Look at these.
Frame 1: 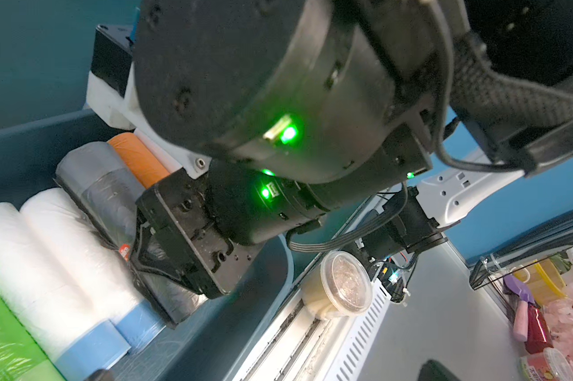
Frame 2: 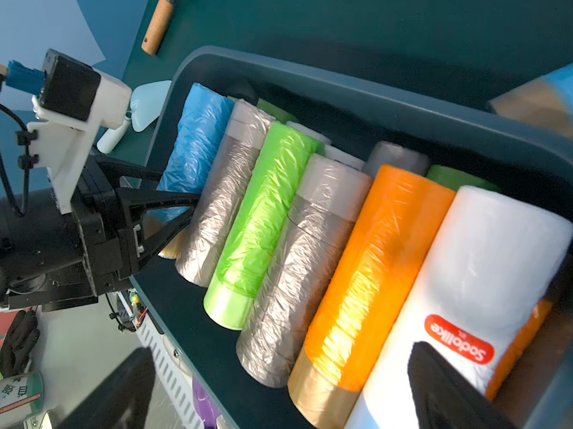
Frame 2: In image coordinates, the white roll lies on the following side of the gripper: right.
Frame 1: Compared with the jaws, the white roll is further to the left in the image.
